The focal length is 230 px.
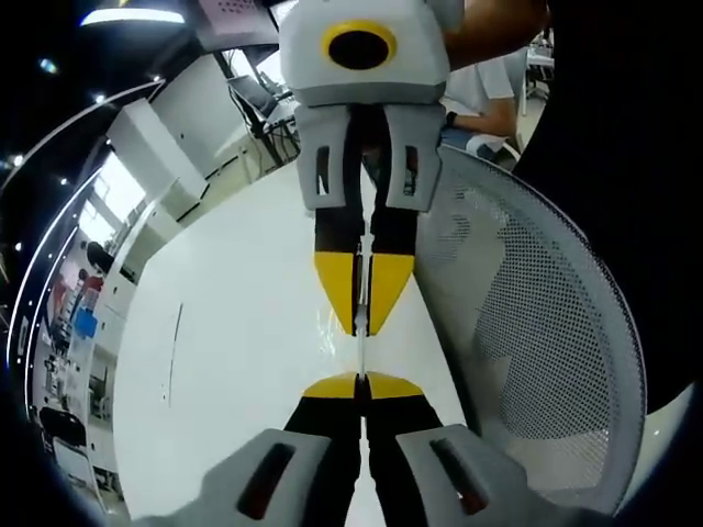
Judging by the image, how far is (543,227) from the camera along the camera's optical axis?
15.5cm

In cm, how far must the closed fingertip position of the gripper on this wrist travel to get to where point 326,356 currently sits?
19.9

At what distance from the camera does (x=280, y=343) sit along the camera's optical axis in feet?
1.115

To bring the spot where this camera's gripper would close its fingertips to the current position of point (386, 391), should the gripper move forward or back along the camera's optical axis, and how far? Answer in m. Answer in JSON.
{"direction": "back", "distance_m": 0.037}

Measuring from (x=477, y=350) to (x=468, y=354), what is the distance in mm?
13

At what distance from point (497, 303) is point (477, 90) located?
73.9 centimetres

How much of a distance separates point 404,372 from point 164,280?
0.873 meters

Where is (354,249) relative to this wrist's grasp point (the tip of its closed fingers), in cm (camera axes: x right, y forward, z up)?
(-0.1, 0.2, 5.9)

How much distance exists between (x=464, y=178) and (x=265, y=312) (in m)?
0.371

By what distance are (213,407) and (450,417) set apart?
15.13 inches

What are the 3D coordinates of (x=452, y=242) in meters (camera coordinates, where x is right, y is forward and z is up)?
(0.113, 0.273, 0.030)

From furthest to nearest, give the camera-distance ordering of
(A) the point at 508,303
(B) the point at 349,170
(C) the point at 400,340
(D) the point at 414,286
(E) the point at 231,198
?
(E) the point at 231,198, (D) the point at 414,286, (C) the point at 400,340, (A) the point at 508,303, (B) the point at 349,170

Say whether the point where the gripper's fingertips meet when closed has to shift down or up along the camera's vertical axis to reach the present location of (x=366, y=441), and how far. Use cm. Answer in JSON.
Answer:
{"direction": "down", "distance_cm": 15.7}

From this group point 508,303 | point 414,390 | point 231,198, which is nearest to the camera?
point 414,390

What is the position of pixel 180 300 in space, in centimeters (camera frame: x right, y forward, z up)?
(-51.1, 51.9, -9.7)

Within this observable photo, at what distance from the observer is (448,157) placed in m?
0.240

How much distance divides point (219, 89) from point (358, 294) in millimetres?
4668

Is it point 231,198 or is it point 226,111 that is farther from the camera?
point 226,111

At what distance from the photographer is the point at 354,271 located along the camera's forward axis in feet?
0.421

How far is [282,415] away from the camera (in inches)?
10.55

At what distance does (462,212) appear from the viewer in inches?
9.70

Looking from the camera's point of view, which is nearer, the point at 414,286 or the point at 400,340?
the point at 400,340

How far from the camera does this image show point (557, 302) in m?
0.148

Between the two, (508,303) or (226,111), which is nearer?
(508,303)

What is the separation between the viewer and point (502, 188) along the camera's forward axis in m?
0.187

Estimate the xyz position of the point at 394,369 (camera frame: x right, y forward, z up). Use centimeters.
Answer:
(4.2, 26.5, -12.6)

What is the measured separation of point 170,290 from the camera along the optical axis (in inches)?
22.72
